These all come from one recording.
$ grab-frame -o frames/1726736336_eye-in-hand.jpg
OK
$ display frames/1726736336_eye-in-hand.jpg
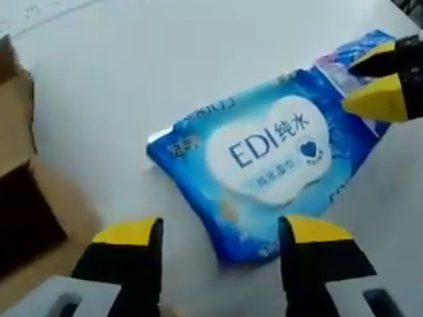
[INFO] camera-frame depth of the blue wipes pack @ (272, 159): 19 centimetres.
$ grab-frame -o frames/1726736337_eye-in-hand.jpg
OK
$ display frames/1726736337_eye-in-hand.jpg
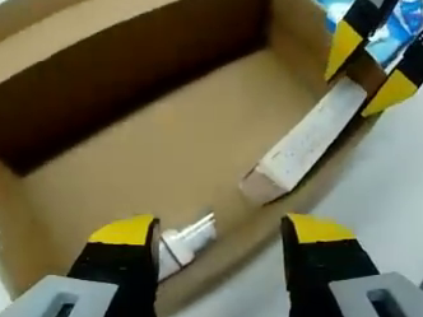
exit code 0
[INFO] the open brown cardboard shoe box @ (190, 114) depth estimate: 24 centimetres.
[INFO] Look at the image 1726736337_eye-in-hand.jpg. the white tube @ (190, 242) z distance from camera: 18 centimetres.
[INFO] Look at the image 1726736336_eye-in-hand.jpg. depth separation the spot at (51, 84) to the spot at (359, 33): 11 centimetres.
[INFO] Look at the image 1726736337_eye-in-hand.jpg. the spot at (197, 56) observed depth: 23 centimetres.
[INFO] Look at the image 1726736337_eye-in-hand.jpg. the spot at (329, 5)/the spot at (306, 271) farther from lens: The spot at (329, 5).
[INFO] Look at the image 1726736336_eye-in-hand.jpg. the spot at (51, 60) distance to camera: 23 centimetres.
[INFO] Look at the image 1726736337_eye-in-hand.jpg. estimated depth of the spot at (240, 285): 20 centimetres.
